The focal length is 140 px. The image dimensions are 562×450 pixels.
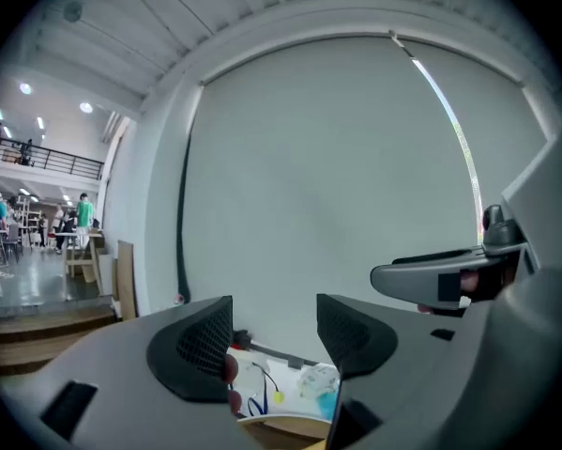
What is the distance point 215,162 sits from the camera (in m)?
0.824

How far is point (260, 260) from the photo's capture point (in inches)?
26.60

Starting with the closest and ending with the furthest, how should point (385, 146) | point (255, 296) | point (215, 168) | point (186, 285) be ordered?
1. point (385, 146)
2. point (255, 296)
3. point (215, 168)
4. point (186, 285)

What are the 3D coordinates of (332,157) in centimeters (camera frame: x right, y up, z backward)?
(22.9, 29.7, -57.4)

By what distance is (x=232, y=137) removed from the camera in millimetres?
782

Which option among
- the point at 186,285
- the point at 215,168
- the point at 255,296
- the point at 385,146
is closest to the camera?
the point at 385,146

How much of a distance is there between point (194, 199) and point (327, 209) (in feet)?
2.832

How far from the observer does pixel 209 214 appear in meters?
0.823

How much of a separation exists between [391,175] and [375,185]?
0.083m

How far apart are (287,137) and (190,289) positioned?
121.0 cm

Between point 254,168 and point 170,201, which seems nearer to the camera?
point 254,168

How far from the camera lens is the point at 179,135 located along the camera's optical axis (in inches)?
34.23

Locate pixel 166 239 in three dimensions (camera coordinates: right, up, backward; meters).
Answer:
(-0.813, -0.101, -0.834)

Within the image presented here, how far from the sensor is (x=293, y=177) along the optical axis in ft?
2.093

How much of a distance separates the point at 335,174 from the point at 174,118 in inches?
49.61

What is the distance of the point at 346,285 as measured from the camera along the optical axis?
0.512m

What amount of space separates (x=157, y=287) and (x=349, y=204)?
1.246 m

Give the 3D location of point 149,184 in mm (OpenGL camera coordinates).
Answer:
(-866, 270, -706)

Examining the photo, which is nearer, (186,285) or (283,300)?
(283,300)

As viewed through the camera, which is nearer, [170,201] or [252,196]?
[252,196]

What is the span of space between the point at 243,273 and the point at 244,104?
1.071 metres

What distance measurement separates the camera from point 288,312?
1.954 ft

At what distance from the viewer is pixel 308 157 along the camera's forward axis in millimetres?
614
